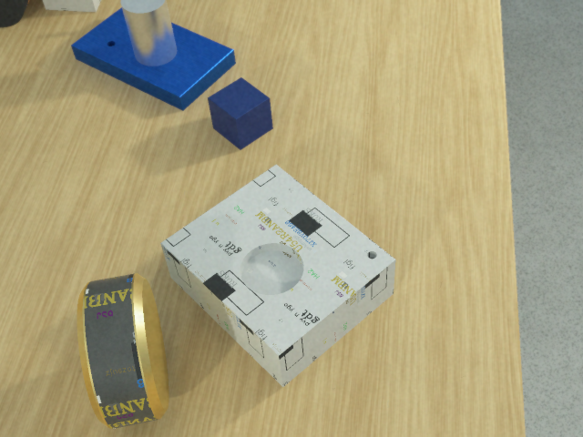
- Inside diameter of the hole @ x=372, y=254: 6 mm
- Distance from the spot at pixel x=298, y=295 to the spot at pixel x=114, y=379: 121 mm
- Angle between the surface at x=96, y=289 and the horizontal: 25 degrees
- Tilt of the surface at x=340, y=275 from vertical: 90 degrees
